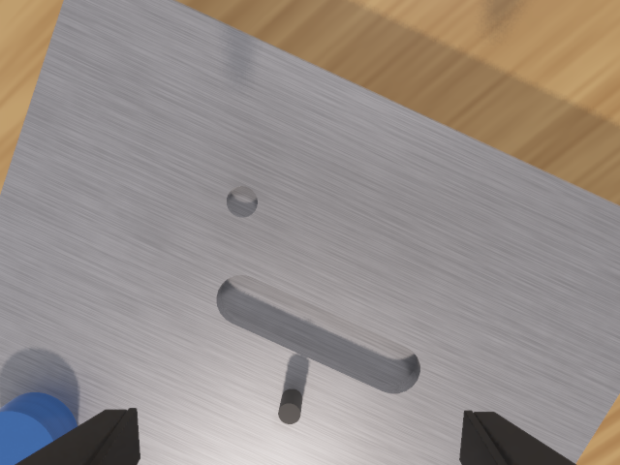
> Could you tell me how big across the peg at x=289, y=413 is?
7 mm
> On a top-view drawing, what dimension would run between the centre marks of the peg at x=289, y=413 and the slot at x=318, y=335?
25 mm
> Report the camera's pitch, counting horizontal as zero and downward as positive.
81°
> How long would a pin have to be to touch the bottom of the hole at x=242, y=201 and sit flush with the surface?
3 mm
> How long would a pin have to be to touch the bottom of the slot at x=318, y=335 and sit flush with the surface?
7 mm
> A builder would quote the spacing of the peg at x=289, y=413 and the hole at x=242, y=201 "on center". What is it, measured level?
69 mm
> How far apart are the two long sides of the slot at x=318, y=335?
18 mm
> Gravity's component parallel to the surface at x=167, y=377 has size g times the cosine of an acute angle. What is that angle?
90°
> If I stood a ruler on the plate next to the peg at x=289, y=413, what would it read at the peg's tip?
9 mm
